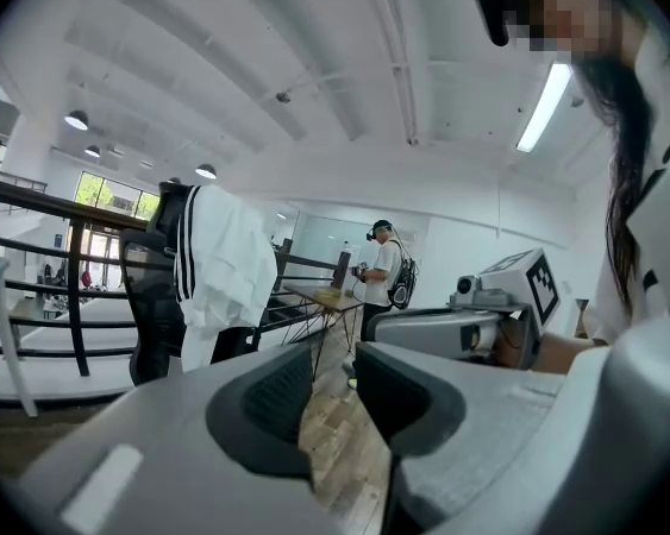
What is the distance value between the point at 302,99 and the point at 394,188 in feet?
7.426

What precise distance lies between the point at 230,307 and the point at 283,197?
3.910 m

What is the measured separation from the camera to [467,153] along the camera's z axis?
2199 mm

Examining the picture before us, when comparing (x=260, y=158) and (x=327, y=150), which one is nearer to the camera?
(x=327, y=150)

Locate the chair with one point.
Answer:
[149, 304]

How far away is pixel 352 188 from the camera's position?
121.48 inches

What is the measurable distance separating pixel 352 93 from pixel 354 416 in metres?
3.896

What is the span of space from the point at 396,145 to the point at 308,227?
372.8cm

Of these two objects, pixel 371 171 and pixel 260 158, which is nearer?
pixel 371 171

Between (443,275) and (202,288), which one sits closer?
(202,288)

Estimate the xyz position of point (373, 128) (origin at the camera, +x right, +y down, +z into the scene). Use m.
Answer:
(0.729, -2.565, 2.751)

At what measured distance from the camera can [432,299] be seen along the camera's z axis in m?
2.489

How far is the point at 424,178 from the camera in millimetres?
2538

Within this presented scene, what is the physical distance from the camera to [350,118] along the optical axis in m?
2.621

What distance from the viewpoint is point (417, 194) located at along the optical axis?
8.482ft

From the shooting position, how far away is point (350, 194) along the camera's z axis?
3.095 metres

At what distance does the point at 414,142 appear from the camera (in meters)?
2.483

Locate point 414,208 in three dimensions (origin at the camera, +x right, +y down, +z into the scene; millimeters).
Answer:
(1257, -910, 2592)
